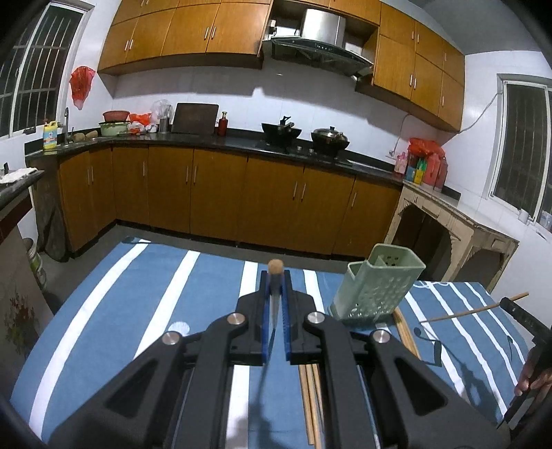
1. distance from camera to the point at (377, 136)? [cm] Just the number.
182
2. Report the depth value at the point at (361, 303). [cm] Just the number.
32
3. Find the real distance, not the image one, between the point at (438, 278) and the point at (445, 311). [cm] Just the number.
179
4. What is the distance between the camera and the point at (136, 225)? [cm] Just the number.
162
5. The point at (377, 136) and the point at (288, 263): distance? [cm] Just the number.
153
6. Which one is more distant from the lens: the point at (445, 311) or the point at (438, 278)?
point at (438, 278)
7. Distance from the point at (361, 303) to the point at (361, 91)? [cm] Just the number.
200
